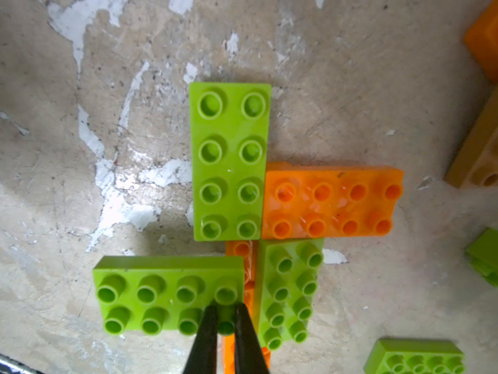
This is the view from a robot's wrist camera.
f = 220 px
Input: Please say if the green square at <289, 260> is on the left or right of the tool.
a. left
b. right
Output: b
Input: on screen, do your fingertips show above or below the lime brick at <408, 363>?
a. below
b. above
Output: b
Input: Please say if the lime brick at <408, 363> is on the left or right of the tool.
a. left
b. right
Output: b
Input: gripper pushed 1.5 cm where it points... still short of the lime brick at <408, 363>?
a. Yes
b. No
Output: a
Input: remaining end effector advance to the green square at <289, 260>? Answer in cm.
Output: 1.7 cm
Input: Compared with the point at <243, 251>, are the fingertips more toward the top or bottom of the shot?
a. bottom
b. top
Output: a
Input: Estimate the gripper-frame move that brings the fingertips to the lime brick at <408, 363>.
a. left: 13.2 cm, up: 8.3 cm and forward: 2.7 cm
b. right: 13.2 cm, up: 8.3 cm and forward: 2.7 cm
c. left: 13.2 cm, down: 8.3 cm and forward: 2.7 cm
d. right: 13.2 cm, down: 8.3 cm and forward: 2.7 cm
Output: d
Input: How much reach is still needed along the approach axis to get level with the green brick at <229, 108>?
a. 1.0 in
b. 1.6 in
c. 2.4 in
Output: a
